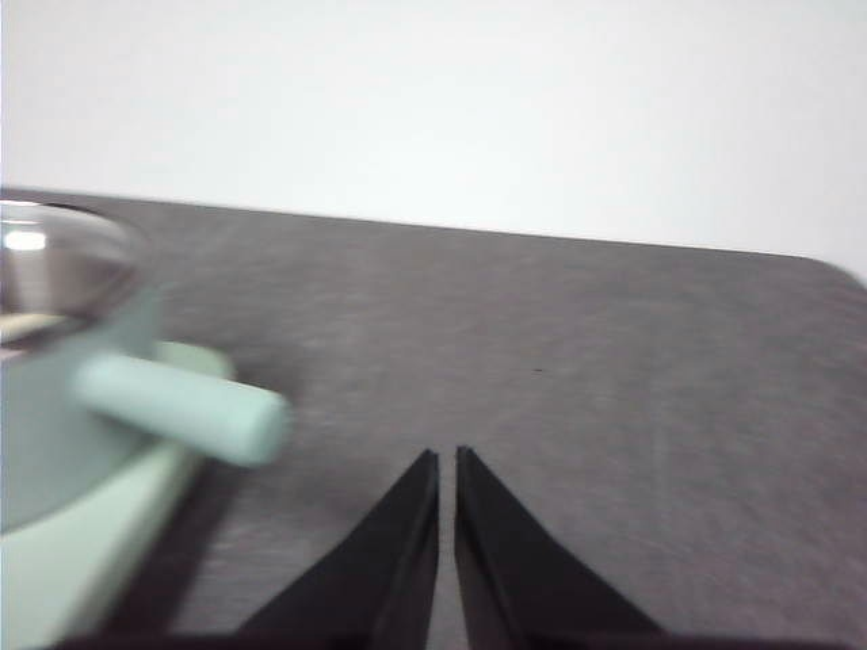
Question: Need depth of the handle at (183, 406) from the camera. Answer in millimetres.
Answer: 240 millimetres

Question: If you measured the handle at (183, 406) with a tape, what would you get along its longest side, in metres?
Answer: 0.088 metres

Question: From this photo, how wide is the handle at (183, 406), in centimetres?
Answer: 2.9 centimetres

